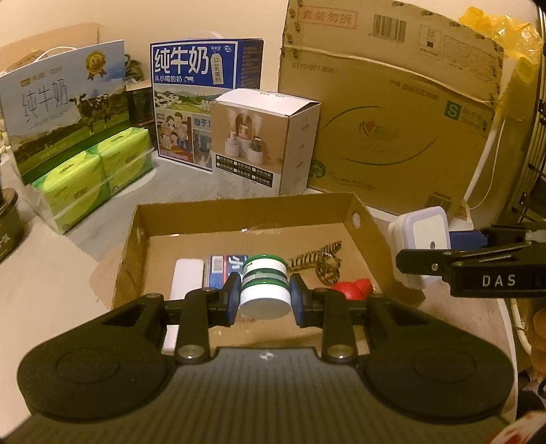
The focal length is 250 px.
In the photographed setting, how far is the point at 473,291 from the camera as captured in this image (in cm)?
11.0

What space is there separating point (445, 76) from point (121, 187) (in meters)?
0.62

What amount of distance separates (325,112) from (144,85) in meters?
0.41

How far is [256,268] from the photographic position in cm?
14.8

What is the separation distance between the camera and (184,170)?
52.9 cm

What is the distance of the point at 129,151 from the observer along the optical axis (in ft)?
1.44

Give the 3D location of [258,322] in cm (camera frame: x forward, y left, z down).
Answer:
(27.9, 1.0, 12.4)

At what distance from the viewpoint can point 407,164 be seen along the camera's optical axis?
40.2 centimetres

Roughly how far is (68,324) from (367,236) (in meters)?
0.44

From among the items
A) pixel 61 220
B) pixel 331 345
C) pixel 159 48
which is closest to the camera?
pixel 331 345

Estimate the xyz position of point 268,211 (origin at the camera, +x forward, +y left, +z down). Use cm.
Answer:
(38.2, -0.2, -0.8)

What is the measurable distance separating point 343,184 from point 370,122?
0.14 meters

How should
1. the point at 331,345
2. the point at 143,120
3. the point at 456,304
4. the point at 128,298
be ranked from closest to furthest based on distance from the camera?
the point at 331,345 → the point at 128,298 → the point at 456,304 → the point at 143,120

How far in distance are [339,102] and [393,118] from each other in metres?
0.10

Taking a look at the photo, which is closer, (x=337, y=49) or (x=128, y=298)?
(x=128, y=298)

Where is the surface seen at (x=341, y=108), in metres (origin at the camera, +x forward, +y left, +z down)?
(0.398, -0.130, -0.186)

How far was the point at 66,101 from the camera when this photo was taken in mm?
309

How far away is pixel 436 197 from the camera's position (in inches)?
16.03

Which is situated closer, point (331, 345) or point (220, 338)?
point (331, 345)

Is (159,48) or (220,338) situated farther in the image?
(159,48)

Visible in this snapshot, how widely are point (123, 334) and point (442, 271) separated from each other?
0.18 m

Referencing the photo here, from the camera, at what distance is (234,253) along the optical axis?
1.179ft

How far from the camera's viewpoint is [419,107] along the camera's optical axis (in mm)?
336
